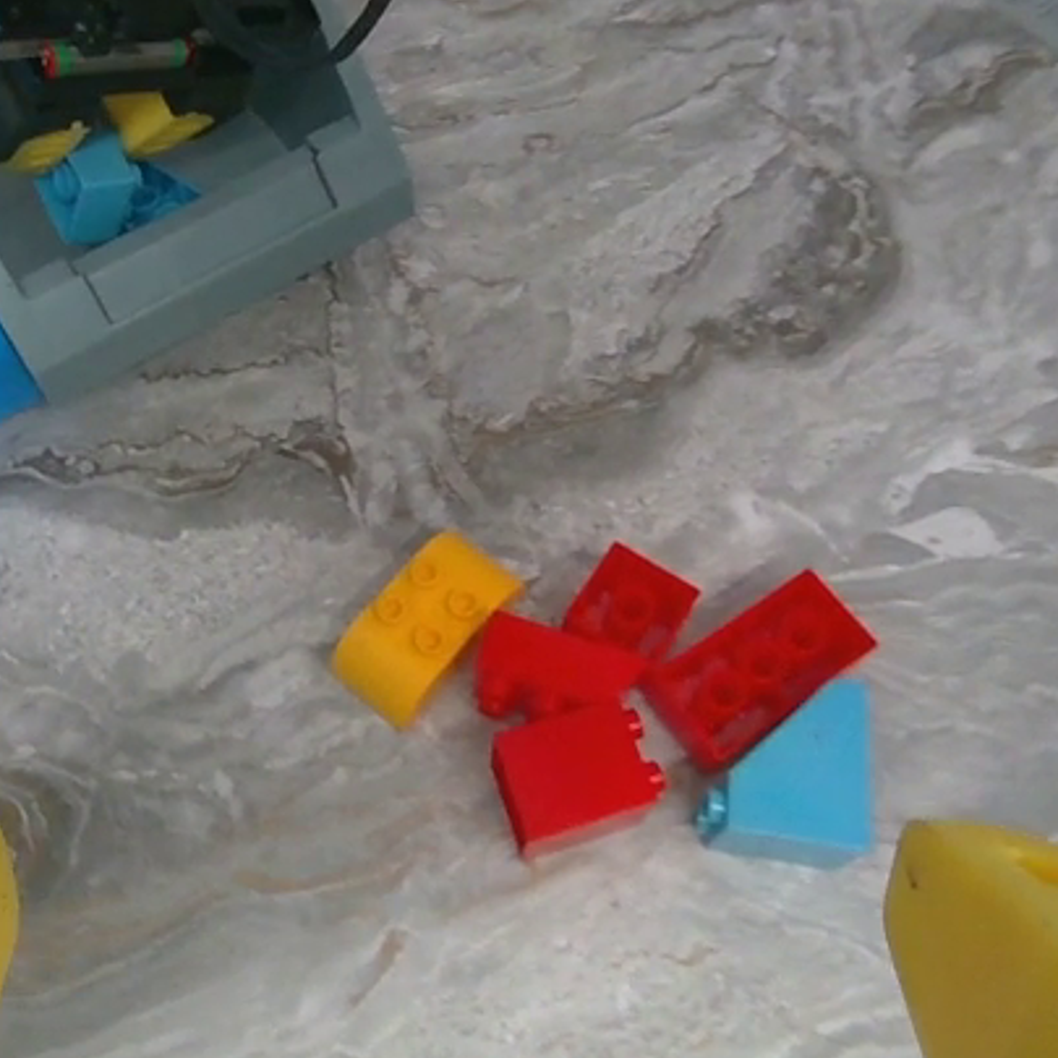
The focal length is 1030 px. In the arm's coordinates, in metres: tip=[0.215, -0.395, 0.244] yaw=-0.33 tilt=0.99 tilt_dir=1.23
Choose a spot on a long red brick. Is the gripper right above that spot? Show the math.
Long red brick: pixel (758, 662)
Spot straight below the gripper: (437, 1034)
Gap right in the picture ~ 0.096 m
Gap up in the picture ~ 0.099 m
Picture right, in the arm's axes = (cos(yaw), sin(yaw)) = (cos(-0.33), sin(-0.33)) = (0.946, -0.324)
Picture up, in the arm's axes = (-sin(yaw), cos(yaw)) = (0.324, 0.946)
Move = gap right * picture right + gap up * picture up = 0.096 * (0.946, -0.324) + 0.099 * (0.324, 0.946) = (0.123, 0.063) m
Target = tip + move = (0.215, -0.395) + (0.123, 0.063) = (0.338, -0.332) m
Distance to move = sqrt(0.123**2 + 0.063**2) = 0.138 m
Lined up (within 0.02 m)? 0.138 >= 0.02, so no
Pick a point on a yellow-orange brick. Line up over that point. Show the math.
Yellow-orange brick: pixel (424, 628)
Spot straight below the gripper: (437, 1034)
Gap right in the picture ~ -0.005 m
Gap up in the picture ~ 0.110 m
Picture right, in the arm's axes = (cos(yaw), sin(yaw)) = (cos(-0.33), sin(-0.33)) = (0.946, -0.324)
Picture up, in the arm's axes = (-sin(yaw), cos(yaw)) = (0.324, 0.946)
Move = gap right * picture right + gap up * picture up = -0.005 * (0.946, -0.324) + 0.110 * (0.324, 0.946) = (0.031, 0.106) m
Target = tip + move = (0.215, -0.395) + (0.031, 0.106) = (0.246, -0.289) m
Distance to move = sqrt(0.031**2 + 0.106**2) = 0.110 m
Lined up before the move (within 0.02 m)? 0.110 >= 0.02, so no
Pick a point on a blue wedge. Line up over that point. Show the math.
Blue wedge: pixel (798, 782)
Spot straight below the gripper: (437, 1034)
Gap right in the picture ~ 0.099 m
Gap up in the picture ~ 0.060 m
Picture right, in the arm's axes = (cos(yaw), sin(yaw)) = (cos(-0.33), sin(-0.33)) = (0.946, -0.324)
Picture up, in the arm's axes = (-sin(yaw), cos(yaw)) = (0.324, 0.946)
Move = gap right * picture right + gap up * picture up = 0.099 * (0.946, -0.324) + 0.060 * (0.324, 0.946) = (0.113, 0.025) m
Target = tip + move = (0.215, -0.395) + (0.113, 0.025) = (0.328, -0.370) m
Distance to move = sqrt(0.113**2 + 0.025**2) = 0.116 m
Lined up before the move (within 0.02 m)? 0.116 >= 0.02, so no
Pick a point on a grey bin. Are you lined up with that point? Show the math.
Grey bin: pixel (241, 228)
Spot straight below the gripper: (437, 1034)
Gap right in the picture ~ -0.071 m
Gap up in the picture ~ 0.247 m
Picture right, in the arm's axes = (cos(yaw), sin(yaw)) = (cos(-0.33), sin(-0.33)) = (0.946, -0.324)
Picture up, in the arm's axes = (-sin(yaw), cos(yaw)) = (0.324, 0.946)
Move = gap right * picture right + gap up * picture up = -0.071 * (0.946, -0.324) + 0.247 * (0.324, 0.946) = (0.013, 0.257) m
Target = tip + move = (0.215, -0.395) + (0.013, 0.257) = (0.228, -0.138) m
Distance to move = sqrt(0.013**2 + 0.257**2) = 0.257 m
Lined up (within 0.02 m)? 0.257 >= 0.02, so no
